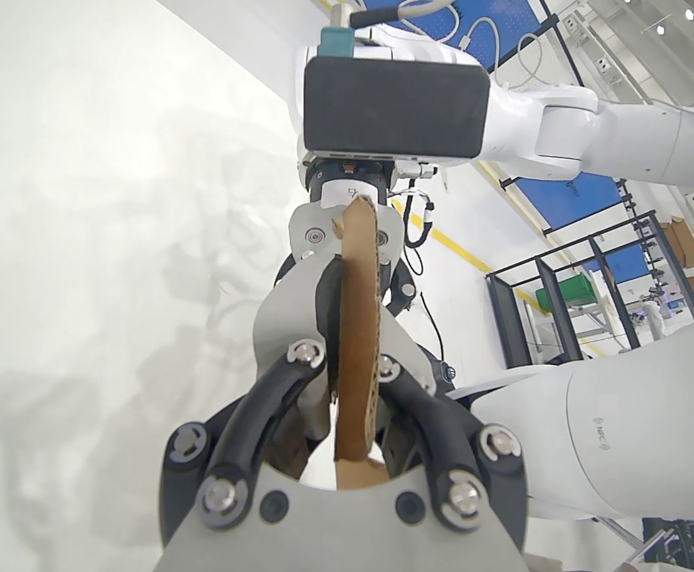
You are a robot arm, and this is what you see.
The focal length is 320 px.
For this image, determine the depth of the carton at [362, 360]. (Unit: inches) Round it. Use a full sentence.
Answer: From the viewpoint of this photo, the carton at [362, 360] is 4 inches away.
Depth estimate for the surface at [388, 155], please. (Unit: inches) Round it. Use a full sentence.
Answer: The surface at [388, 155] appears at a camera distance of 5 inches.
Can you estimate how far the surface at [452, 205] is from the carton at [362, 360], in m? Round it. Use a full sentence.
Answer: The carton at [362, 360] and the surface at [452, 205] are 2.62 meters apart.
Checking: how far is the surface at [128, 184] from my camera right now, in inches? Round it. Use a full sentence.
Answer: The camera is separated from the surface at [128, 184] by 11 inches.
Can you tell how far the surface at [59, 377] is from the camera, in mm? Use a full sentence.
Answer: From where the picture was taken, the surface at [59, 377] is about 201 millimeters away.
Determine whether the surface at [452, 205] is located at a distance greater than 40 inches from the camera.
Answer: Yes
